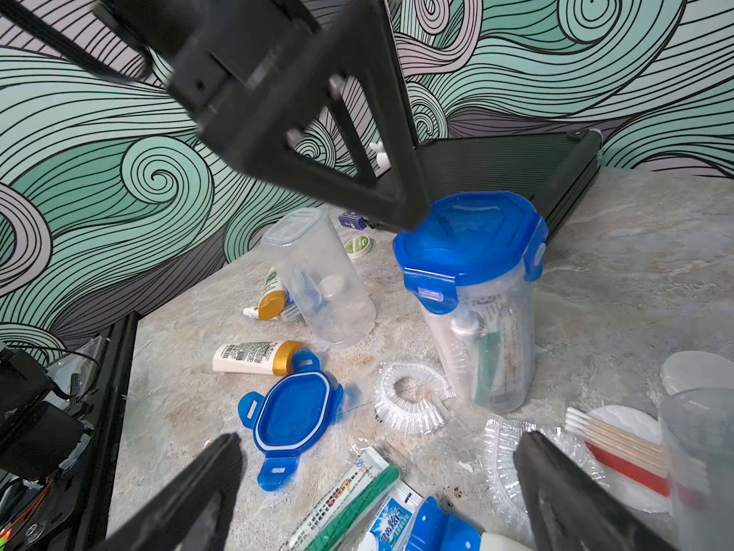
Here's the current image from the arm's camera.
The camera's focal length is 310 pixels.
[INFO] distance between the spot at pixel <677, 354> and the black ribbed case at <519, 161>: 27 centimeters.
[INFO] which farther the wrapped green toothbrush at <348, 502> or the gold cap at <287, 358>: The gold cap.
[INFO] the marble table at <664, 228> camera distance: 33 centimeters.
[INFO] closer to viewer the black ribbed case at <519, 161> vs the loose blue lid at <294, 420>: The loose blue lid.
[INFO] the spot at pixel <236, 201> depth value: 67 centimeters.
